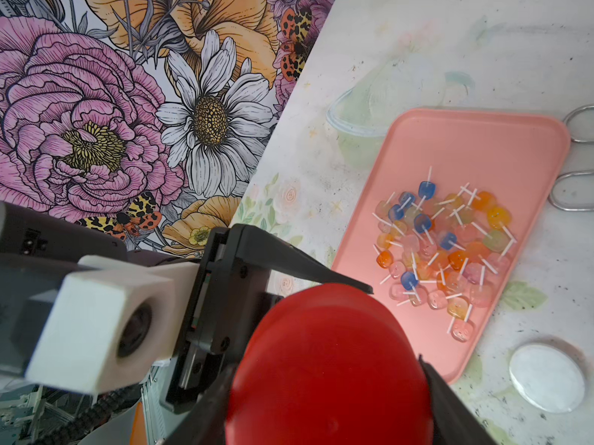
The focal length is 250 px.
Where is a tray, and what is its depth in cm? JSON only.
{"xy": [464, 142], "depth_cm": 33.2}
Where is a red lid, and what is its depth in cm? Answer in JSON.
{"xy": [327, 365], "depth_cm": 7.8}
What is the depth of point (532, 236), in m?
0.270
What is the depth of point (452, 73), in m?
0.370
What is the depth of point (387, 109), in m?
0.431
